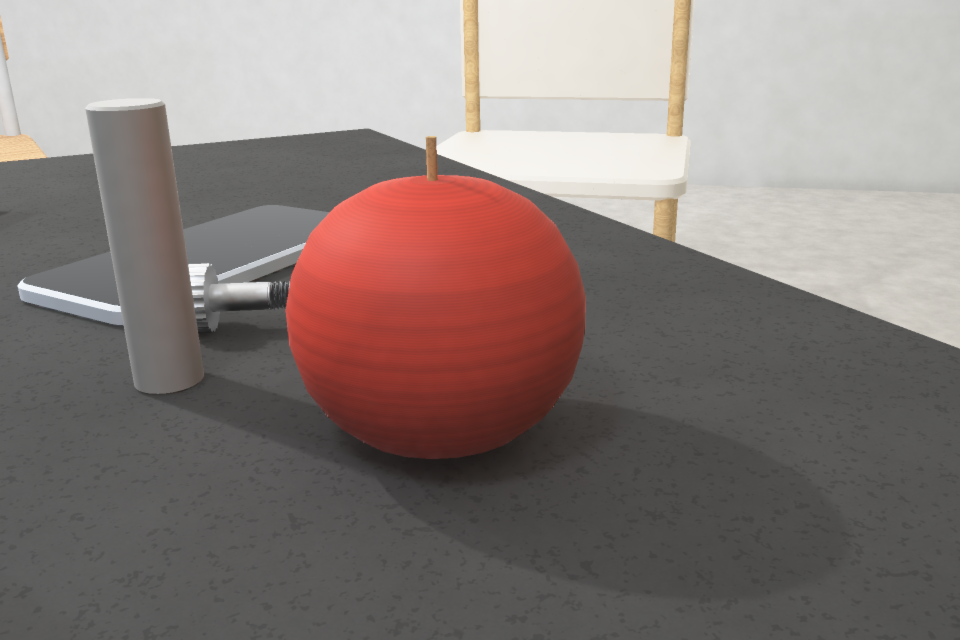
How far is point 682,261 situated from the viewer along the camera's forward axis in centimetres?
37.3

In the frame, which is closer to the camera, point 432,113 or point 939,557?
point 939,557

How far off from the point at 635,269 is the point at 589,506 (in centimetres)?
18.0

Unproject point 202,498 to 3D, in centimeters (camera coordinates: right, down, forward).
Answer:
(-6.6, 4.2, 20.6)

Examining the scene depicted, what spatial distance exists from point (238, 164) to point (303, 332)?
0.430 metres

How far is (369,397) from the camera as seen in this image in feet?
0.627

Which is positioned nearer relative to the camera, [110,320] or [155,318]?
[155,318]

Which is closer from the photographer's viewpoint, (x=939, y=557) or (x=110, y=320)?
(x=939, y=557)

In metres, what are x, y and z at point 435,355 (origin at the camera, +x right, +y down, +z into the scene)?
(-0.009, 0.008, 0.184)

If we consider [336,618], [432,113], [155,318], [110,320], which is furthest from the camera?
[432,113]

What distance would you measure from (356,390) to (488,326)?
0.108 ft

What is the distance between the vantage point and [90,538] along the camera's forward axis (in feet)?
0.628

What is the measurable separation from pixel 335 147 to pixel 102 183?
0.424 meters

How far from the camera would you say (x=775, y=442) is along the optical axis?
0.741ft

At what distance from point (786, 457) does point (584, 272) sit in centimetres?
15.6

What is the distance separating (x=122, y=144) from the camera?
0.758ft

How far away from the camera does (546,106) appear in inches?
131.06

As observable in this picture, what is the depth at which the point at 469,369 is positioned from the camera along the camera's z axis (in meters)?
0.186

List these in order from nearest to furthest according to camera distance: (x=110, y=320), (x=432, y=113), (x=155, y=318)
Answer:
(x=155, y=318), (x=110, y=320), (x=432, y=113)

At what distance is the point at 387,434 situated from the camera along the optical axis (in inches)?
7.77

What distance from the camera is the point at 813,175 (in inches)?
125.63

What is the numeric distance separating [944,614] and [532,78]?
1539 millimetres

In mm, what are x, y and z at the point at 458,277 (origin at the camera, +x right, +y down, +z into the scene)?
(-5, -9, 184)
